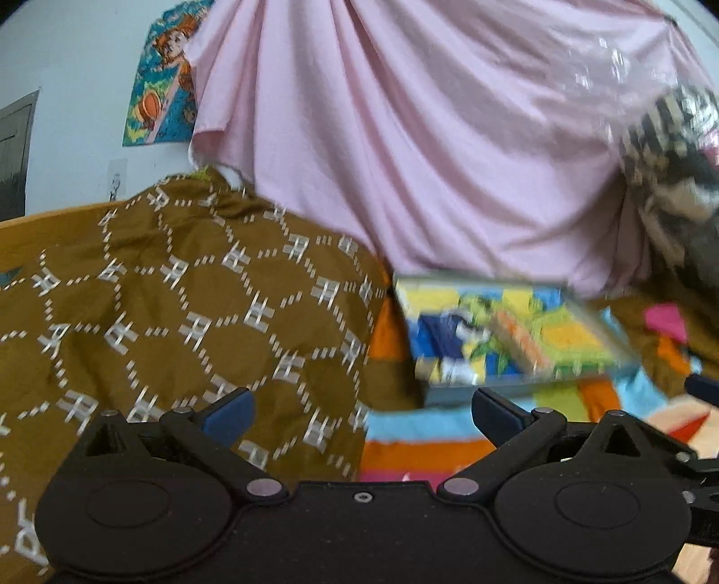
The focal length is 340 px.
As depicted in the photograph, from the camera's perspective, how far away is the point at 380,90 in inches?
20.14

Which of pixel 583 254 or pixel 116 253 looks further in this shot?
pixel 583 254

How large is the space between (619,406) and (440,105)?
0.55 meters

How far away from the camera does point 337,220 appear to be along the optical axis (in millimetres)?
539

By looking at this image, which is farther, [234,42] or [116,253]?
[234,42]

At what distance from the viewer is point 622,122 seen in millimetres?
448

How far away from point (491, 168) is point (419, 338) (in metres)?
0.34

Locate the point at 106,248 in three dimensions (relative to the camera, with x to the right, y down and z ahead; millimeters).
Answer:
(-255, -61, 260)

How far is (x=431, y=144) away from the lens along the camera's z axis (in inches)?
20.68

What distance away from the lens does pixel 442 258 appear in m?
0.56

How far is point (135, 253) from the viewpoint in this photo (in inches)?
11.13

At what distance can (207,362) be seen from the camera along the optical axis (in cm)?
28.3

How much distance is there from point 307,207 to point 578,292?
53.1cm

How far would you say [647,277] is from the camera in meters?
0.53

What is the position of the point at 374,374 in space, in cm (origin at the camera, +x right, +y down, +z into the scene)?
(1.3, 7.6, 39.4)

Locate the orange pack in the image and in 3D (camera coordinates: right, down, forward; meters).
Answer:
[521,338], at (0.208, 0.038, 0.408)

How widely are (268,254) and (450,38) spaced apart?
0.53 meters

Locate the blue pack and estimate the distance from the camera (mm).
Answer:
(443,334), 438 mm

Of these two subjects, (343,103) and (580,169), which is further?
(580,169)
